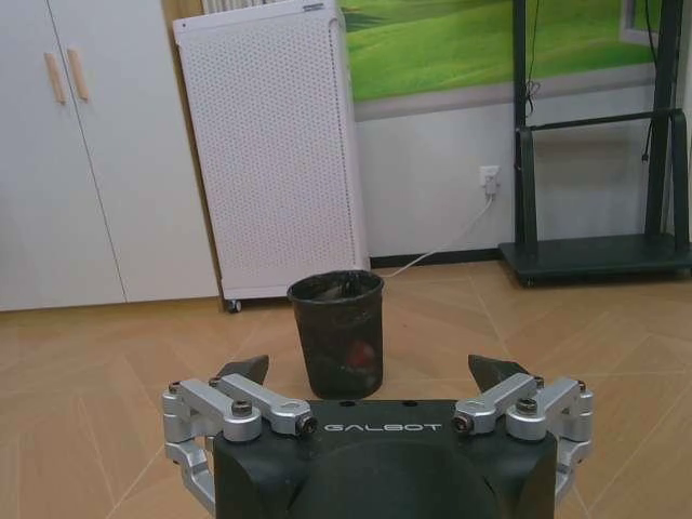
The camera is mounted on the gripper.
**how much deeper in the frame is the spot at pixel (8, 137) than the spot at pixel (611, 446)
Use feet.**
2.6 feet.

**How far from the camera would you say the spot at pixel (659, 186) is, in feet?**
5.5 feet.

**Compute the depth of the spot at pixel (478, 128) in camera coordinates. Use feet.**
6.1 feet.

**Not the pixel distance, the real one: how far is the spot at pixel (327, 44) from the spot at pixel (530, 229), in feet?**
3.3 feet.

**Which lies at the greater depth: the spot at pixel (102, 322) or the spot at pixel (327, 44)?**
The spot at pixel (102, 322).

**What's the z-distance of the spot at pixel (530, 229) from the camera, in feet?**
5.4 feet.

